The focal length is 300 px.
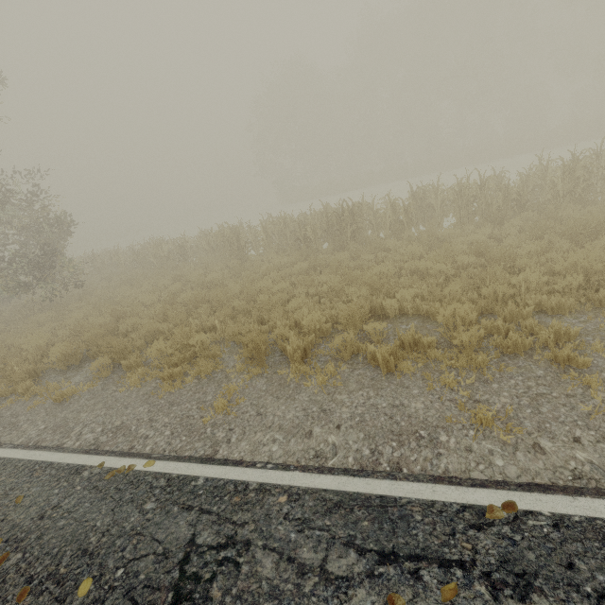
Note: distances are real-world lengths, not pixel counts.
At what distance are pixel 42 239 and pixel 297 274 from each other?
13539 mm

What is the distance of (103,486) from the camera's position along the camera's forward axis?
384 cm

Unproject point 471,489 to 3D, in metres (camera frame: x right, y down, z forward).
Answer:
(1.55, 1.72, 2.78)

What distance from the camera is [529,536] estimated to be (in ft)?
7.70

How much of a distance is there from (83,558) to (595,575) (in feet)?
14.2

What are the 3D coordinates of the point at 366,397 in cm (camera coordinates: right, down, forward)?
(92, 138, 438)

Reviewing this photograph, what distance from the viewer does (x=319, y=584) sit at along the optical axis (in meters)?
2.37

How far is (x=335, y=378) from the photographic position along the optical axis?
494 cm

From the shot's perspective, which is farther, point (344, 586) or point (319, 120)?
point (319, 120)

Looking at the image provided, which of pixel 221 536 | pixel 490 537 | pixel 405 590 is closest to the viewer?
pixel 405 590

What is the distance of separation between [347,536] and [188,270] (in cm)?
1298

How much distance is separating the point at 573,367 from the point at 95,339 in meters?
10.2

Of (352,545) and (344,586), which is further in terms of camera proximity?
(352,545)

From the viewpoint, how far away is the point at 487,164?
1104 inches

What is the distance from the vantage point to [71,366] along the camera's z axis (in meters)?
8.11

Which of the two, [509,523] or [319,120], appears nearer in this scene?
[509,523]

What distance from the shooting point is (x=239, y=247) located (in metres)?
14.4

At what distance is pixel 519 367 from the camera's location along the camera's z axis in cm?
418

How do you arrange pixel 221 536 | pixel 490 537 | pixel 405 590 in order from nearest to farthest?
1. pixel 405 590
2. pixel 490 537
3. pixel 221 536

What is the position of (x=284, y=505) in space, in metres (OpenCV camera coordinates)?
(-0.19, 2.04, 3.05)
